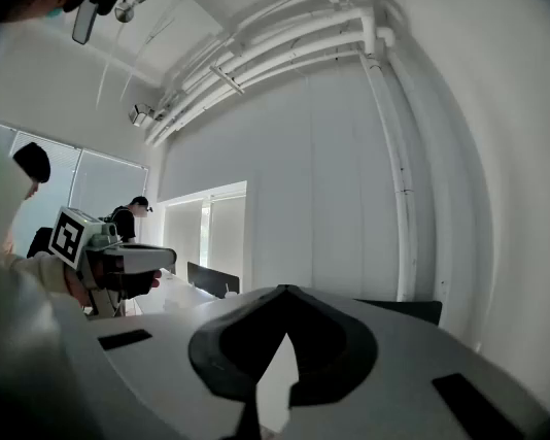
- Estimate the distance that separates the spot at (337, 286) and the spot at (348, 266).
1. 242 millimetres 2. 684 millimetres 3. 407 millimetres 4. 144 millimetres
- 4
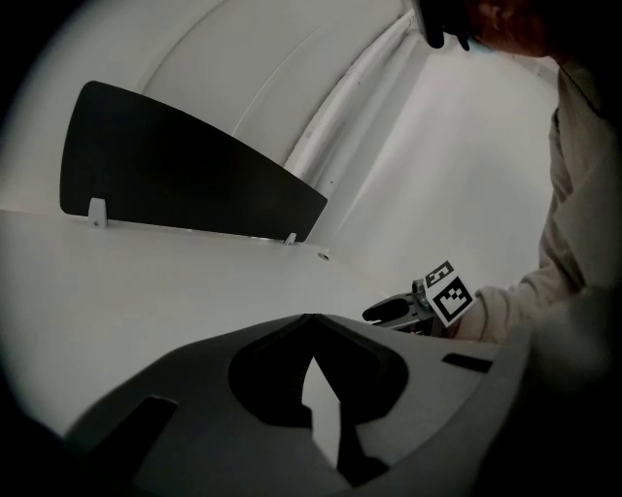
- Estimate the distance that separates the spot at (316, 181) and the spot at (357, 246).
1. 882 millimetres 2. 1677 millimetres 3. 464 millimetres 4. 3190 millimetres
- 3
